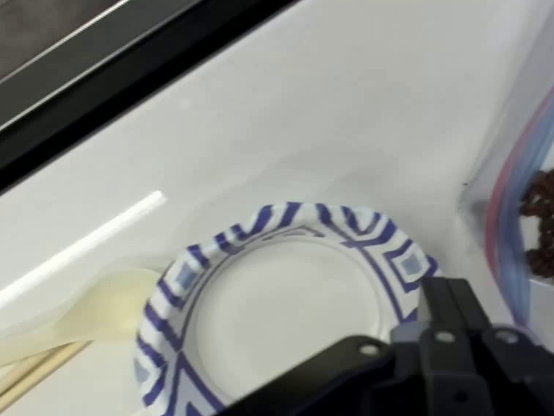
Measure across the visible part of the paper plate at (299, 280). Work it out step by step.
Physical span ~ 12.9 cm
Opposite edges: (134, 359), (406, 236)
Span in pixels = sqrt((406 - 134)**2 + (359 - 236)**2) = 299 px
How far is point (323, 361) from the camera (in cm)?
11.5
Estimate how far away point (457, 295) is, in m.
0.152
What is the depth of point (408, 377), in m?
0.121
